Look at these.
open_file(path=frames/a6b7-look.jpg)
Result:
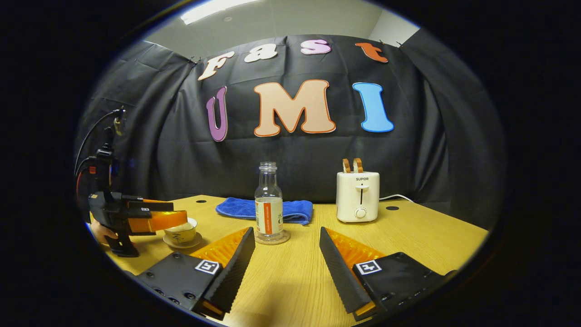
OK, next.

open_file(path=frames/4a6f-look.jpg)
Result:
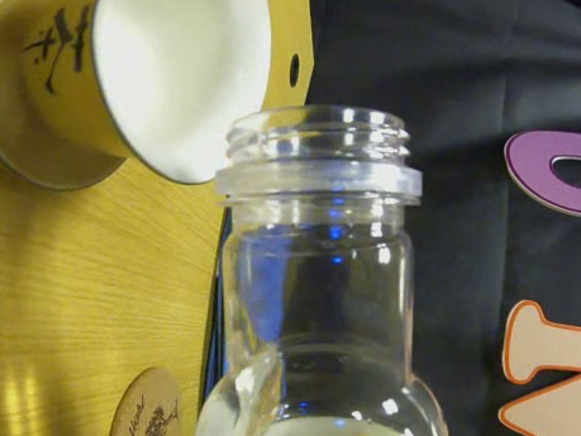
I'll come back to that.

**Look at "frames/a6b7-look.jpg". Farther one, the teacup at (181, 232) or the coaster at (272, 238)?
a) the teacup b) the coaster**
b)

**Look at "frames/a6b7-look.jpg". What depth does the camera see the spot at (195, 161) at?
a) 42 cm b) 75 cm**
b)

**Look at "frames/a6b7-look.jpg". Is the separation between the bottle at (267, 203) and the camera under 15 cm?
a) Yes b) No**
b)

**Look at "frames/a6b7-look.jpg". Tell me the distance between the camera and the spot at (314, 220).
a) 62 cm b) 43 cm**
b)

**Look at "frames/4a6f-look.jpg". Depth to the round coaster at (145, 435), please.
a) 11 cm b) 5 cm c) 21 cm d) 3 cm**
c)

